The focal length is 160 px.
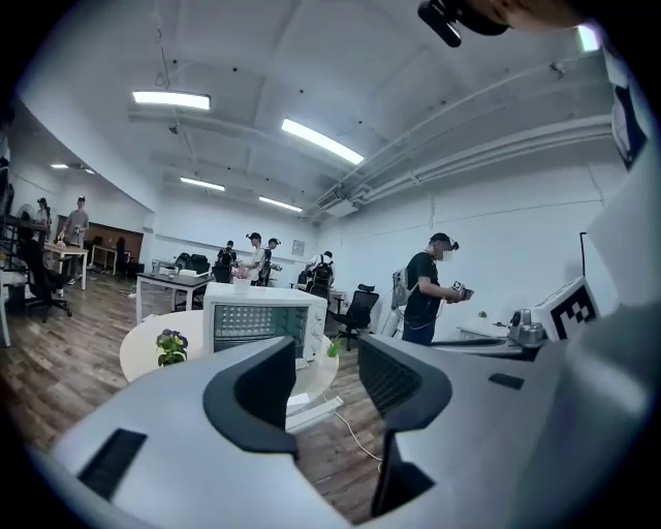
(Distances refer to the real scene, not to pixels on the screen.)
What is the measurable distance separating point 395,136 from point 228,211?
4.871 m

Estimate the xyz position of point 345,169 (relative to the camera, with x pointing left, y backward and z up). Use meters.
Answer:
(-0.353, -3.022, 1.942)

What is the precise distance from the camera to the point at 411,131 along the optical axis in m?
1.576

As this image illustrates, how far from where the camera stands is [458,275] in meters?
1.841

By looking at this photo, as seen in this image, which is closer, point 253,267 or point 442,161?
point 442,161

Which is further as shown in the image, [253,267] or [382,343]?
[253,267]

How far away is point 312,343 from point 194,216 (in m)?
5.376

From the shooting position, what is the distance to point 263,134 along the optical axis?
2262mm

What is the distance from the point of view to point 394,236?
297.8 cm

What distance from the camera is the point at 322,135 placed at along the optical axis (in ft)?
5.530

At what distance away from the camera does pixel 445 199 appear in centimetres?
215.6

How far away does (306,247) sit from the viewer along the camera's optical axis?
5.787 metres

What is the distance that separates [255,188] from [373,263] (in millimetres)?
3781

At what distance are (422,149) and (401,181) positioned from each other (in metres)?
0.890

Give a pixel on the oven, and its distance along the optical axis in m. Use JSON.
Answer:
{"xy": [259, 321], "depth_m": 0.672}

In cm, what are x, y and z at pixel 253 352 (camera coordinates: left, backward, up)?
(3.7, -6.6, -4.5)

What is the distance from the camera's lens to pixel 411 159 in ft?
8.279

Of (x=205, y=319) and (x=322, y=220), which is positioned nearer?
(x=205, y=319)
